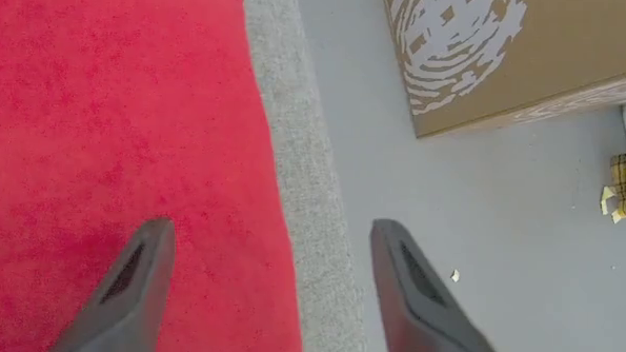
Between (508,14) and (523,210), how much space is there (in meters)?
0.323

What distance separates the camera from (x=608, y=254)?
88.9 centimetres

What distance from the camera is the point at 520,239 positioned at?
30.53 inches

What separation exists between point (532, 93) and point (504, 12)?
9.7 centimetres

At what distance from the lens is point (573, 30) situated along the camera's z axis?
52.9cm

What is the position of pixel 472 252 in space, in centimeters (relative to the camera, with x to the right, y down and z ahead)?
(21.2, 10.2, 71.8)

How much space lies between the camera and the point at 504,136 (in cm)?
79.4

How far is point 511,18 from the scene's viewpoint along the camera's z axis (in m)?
0.578

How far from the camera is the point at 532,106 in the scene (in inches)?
22.51

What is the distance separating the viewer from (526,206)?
31.34 inches

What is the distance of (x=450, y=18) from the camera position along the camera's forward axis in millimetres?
637

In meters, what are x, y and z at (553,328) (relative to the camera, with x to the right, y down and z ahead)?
(0.348, 0.221, 0.784)

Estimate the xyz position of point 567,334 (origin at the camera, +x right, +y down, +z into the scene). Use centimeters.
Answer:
(37.4, 23.4, 79.7)

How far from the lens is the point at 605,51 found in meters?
0.507

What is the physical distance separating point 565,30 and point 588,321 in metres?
0.503

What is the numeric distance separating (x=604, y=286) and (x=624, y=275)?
66 mm
